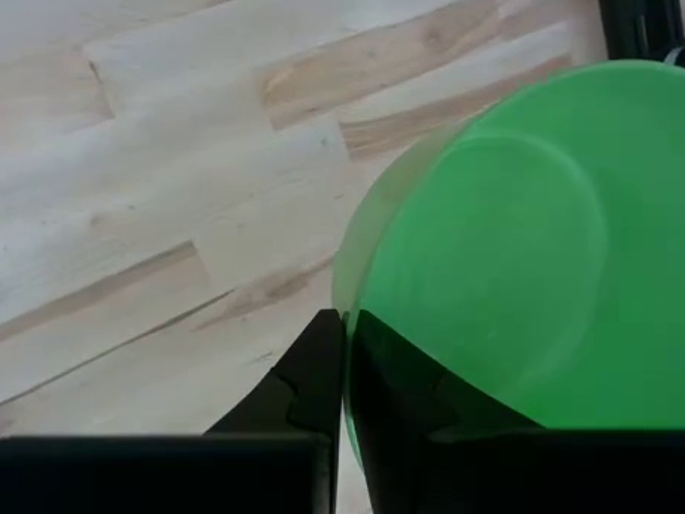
pixel (57, 402) z-depth (millimeters) = 297
nearer of pixel (602, 20) and pixel (538, 118) = pixel (538, 118)
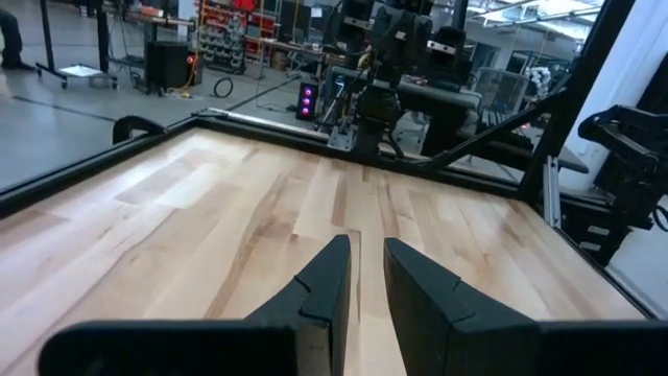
pixel (623, 203) z-depth (millimeters) = 650
nearer of pixel (338, 290) and pixel (622, 74) = pixel (338, 290)
